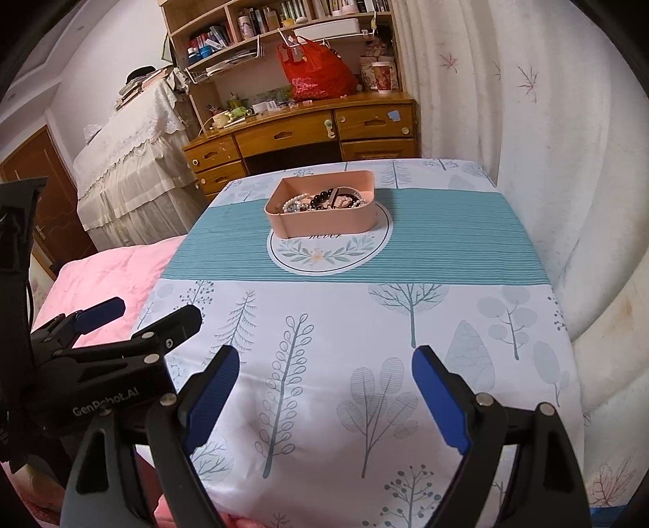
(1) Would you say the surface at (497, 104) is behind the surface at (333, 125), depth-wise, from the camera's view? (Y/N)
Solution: N
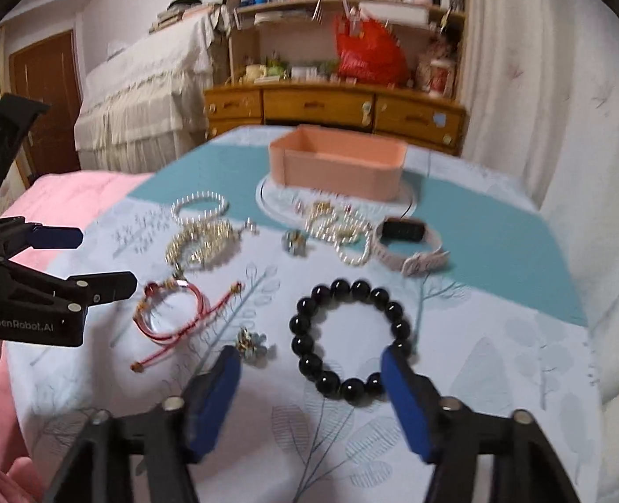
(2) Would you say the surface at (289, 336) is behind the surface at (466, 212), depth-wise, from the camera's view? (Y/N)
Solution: N
